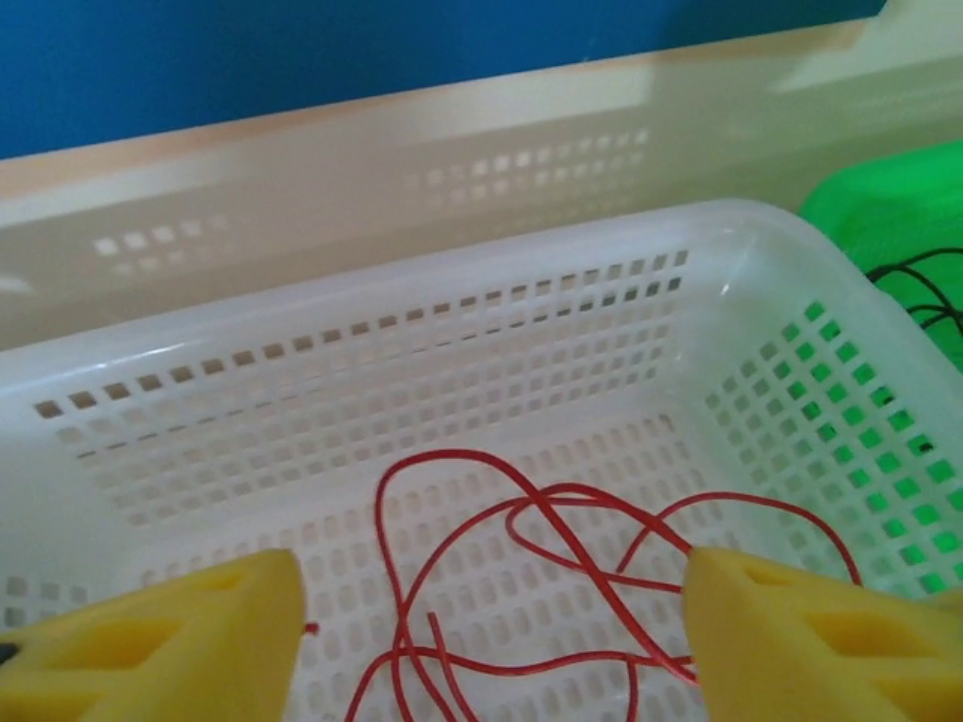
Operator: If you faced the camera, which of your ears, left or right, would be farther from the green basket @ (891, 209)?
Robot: right
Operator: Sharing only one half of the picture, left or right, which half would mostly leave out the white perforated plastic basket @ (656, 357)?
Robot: left
